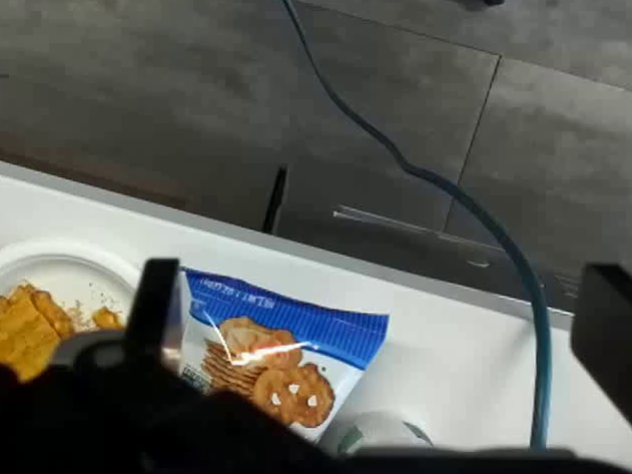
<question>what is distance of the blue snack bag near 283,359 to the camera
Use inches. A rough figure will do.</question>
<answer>17 in from the camera.</answer>
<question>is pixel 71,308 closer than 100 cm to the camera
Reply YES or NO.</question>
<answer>YES</answer>
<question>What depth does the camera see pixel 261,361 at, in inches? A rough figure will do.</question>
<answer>17 in.</answer>
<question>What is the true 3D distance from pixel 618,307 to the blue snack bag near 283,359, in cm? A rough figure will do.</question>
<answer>My estimate is 30 cm.</answer>
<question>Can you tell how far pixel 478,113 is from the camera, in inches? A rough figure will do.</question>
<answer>The camera is 54 in from pixel 478,113.</answer>
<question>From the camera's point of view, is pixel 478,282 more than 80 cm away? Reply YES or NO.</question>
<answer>NO</answer>
